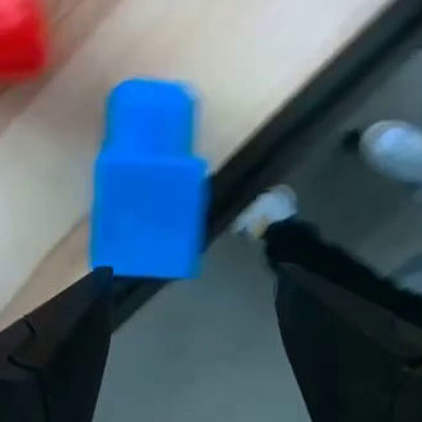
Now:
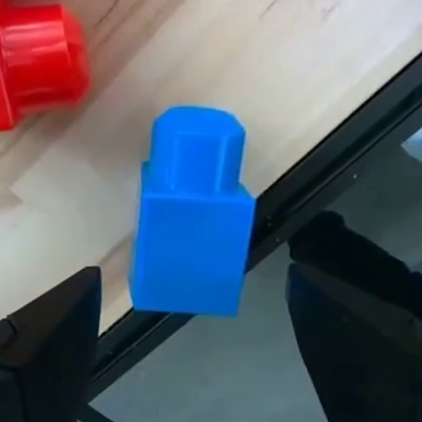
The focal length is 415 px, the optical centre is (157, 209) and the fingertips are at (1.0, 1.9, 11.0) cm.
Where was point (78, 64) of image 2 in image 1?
[36, 35]
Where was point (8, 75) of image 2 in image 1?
out of view
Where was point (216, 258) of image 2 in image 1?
[170, 219]
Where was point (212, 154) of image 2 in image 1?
[166, 120]
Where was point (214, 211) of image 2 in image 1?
[169, 173]
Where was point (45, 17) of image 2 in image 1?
out of view
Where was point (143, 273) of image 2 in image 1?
[103, 237]
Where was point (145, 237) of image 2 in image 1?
[103, 202]
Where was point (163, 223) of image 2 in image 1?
[122, 187]
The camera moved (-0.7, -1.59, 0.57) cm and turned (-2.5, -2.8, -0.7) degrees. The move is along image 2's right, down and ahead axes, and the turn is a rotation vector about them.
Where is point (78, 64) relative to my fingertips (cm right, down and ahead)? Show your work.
In image 1: (36, 35)
Lens distortion: small
Without the rotation = (36, 35) rotated by (2.5, 2.8, 0.7) degrees = (58, 14)
Parallax in y = 14 − 64 = -50 px
Pixels from centre = 14 − 209 = -195 px
Depth = (focal length × move down − pixels from centre × move ahead) / parallax = (415 × (-1.59) − (-195) × 0.57) / (-50) = (-659.85 − (-111.15)) / (-50) = -548.7 / (-50) = 11.0 cm
Right of the camera = (x − centre x) × depth / focal length = (78 − 157) × 11.0 / 415 = -2.1 cm
Down from the camera = (y − centre y) × depth / focal length = (64 − 209) × 11.0 / 415 = -3.8 cm
Offset = (right, down, depth) − fingertips = (-2.1, -3.8, 11.0) − (1.0, 1.9, 11.0) = (-3.1, -5.7, 0.0) cm
Would closing now pinch that exact spot? no
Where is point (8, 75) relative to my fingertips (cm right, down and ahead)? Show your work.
In image 1: out of view, so can't triangulate
Estimated depth ≈ 10.0 cm
Right of the camera = (x − centre x) × depth / focal length = (8 − 157) × 10.0 / 415 = -3.6 cm
Down from the camera = (y − centre y) × depth / focal length = (75 − 209) × 10.0 / 415 = -3.2 cm
Offset = (right, down, depth) − fingertips = (-3.6, -3.2, 10.0) − (1.0, 1.9, 11.0) = (-4.6, -5.1, -1.0) cm
Would closing now pinch that exact spot? no
